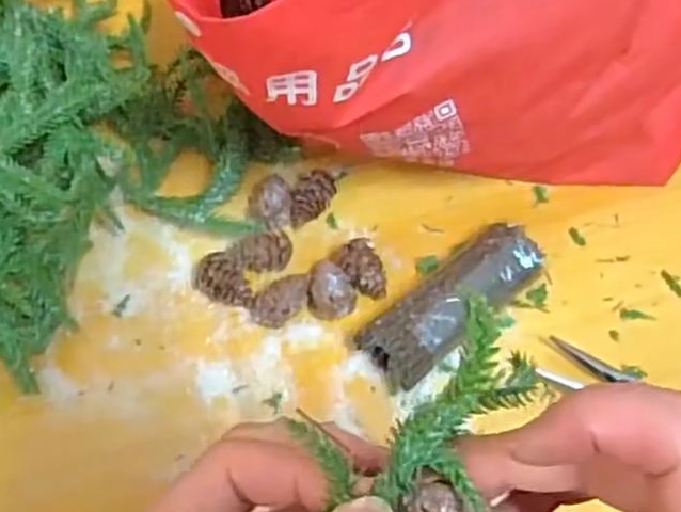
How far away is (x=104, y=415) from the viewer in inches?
16.11

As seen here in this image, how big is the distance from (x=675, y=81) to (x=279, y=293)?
25.1cm

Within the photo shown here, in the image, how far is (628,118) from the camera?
0.435 metres

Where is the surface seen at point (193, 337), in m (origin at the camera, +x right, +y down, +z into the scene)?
(-0.080, 0.045, 0.427)

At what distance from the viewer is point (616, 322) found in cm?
43.1

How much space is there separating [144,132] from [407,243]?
17.5 centimetres

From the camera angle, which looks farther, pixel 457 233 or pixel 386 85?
pixel 457 233

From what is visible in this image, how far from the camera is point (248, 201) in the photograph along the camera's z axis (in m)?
0.473

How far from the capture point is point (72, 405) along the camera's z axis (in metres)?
0.411

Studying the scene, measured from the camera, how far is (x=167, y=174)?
48.1 centimetres

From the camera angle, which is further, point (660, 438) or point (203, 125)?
point (203, 125)

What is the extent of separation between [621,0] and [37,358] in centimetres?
35.5

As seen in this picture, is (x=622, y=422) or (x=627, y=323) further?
(x=627, y=323)

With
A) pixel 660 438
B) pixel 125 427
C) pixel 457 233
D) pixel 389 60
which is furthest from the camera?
pixel 457 233

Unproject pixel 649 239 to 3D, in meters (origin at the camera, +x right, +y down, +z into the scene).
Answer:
(0.180, -0.010, 0.454)

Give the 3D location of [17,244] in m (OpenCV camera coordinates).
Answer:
(-0.171, -0.006, 0.414)

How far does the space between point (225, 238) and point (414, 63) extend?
0.162 metres

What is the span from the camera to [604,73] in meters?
0.408

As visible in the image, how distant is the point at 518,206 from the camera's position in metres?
0.468

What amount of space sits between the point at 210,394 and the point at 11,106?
0.194 metres

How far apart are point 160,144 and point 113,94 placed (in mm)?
40

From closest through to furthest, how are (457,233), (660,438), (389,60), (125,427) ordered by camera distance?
1. (660,438)
2. (389,60)
3. (125,427)
4. (457,233)

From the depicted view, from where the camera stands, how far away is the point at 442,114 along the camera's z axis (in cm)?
38.5
